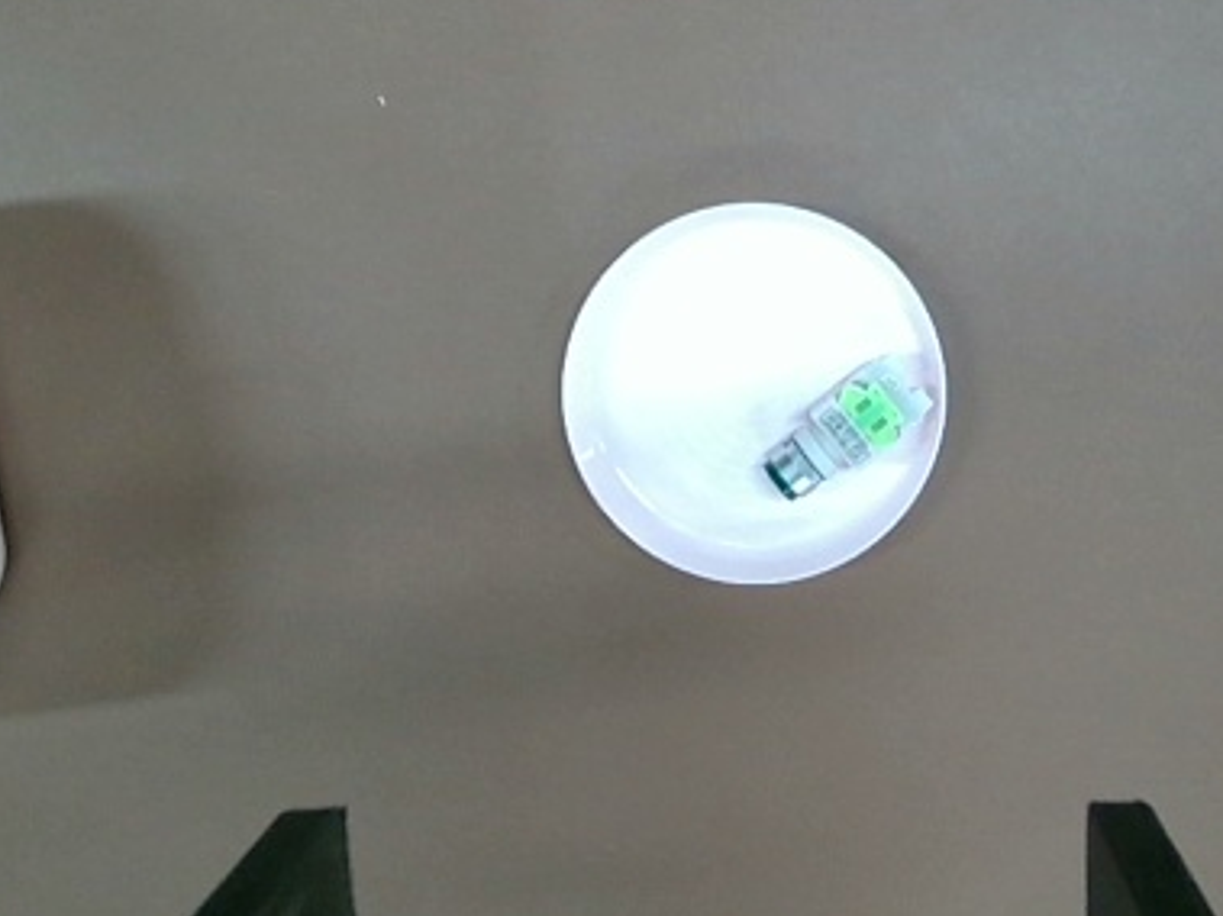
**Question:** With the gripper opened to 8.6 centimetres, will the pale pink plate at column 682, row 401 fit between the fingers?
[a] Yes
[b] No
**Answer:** b

